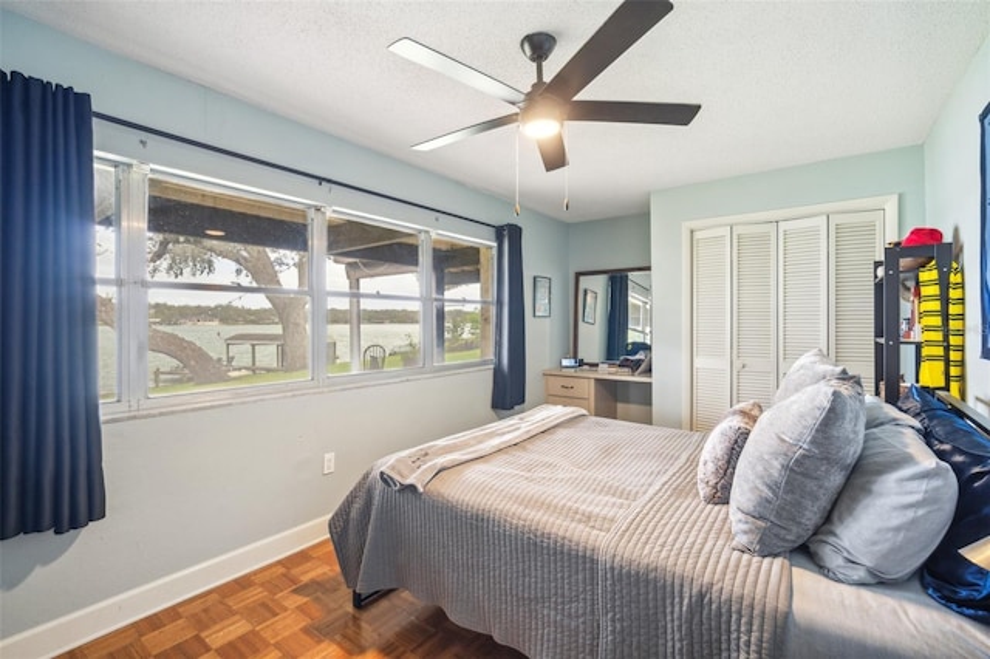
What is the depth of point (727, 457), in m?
1.545
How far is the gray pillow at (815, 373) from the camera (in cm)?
194.1
